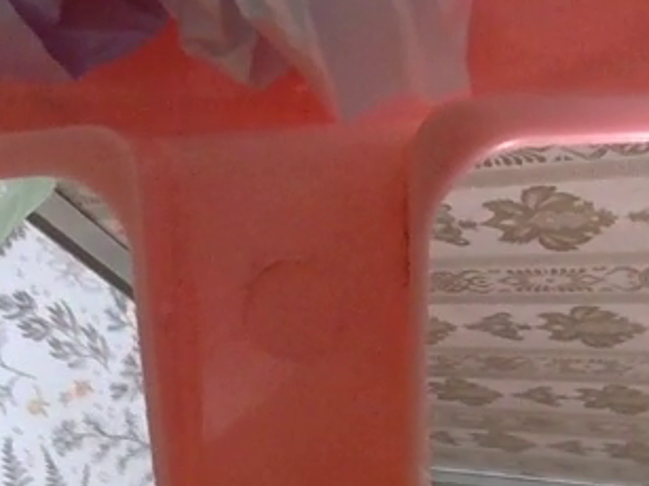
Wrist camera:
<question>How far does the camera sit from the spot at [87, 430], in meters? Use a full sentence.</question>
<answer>Relative to the camera, the spot at [87, 430] sits at a depth of 0.546 meters.</answer>
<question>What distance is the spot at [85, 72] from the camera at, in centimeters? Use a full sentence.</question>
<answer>The spot at [85, 72] is at a depth of 10.3 centimeters.</answer>
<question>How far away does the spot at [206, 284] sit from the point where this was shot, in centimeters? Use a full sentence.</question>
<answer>The depth of the spot at [206, 284] is 6.9 centimeters.</answer>
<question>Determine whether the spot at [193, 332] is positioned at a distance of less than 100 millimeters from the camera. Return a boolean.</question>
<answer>True</answer>
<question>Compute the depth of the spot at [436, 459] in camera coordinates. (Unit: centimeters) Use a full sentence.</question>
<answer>The spot at [436, 459] is at a depth of 96.5 centimeters.</answer>
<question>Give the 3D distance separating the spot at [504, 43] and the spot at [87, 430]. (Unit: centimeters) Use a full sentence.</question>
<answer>The direct distance between the spot at [504, 43] and the spot at [87, 430] works out to 50.4 centimeters.</answer>
